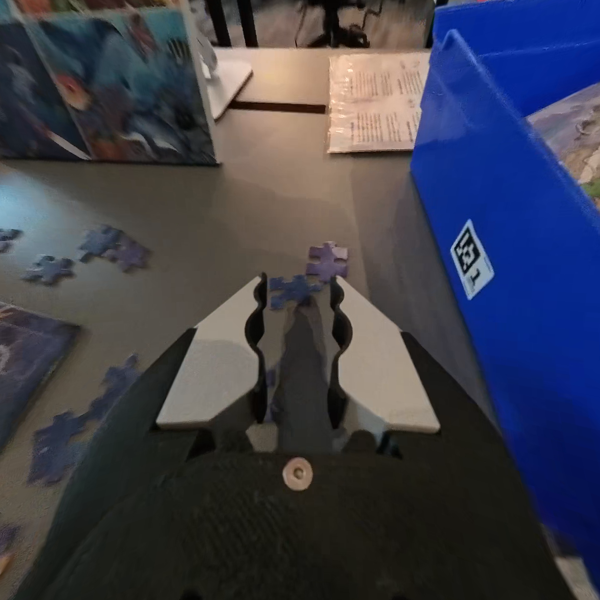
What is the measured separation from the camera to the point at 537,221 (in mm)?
100

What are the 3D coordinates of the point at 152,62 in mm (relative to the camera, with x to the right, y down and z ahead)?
(-127, -205, 217)

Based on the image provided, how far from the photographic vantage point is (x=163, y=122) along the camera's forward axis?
0.817ft

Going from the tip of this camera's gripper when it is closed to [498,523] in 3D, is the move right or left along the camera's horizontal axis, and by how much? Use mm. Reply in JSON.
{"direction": "right", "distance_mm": 37}

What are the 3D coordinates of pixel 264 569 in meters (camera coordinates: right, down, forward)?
(-0.005, 0.042, 0.039)

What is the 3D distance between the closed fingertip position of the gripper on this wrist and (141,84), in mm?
246

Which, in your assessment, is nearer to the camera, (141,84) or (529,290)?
(529,290)

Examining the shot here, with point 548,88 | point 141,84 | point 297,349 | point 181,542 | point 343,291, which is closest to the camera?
point 181,542

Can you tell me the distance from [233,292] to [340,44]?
2281 millimetres

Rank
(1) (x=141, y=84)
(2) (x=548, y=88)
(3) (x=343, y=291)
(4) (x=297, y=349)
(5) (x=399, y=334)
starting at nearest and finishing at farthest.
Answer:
1. (5) (x=399, y=334)
2. (3) (x=343, y=291)
3. (4) (x=297, y=349)
4. (2) (x=548, y=88)
5. (1) (x=141, y=84)

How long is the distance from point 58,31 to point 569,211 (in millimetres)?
383

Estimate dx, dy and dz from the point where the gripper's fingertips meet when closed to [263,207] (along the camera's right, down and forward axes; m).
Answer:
(-0.034, -0.072, 0.084)

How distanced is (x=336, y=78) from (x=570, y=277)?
1.229 ft

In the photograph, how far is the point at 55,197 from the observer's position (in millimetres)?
269

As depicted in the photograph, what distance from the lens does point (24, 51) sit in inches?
9.08

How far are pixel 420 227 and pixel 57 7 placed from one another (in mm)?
347

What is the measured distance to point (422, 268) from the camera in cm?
19.2

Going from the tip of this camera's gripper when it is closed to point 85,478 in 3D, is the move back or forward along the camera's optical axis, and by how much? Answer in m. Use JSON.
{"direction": "back", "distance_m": 0.100}

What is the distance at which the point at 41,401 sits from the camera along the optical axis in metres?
0.168

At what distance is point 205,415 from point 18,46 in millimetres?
385

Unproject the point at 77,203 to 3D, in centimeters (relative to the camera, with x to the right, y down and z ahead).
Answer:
(-23.0, -10.0, 26.1)

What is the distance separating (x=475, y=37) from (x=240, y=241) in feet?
0.712

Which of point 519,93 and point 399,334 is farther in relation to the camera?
point 519,93

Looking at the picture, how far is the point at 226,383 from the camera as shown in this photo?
7.2 cm

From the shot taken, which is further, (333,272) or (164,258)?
(164,258)

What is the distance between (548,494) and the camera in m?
0.111

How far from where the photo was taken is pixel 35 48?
22.7 cm
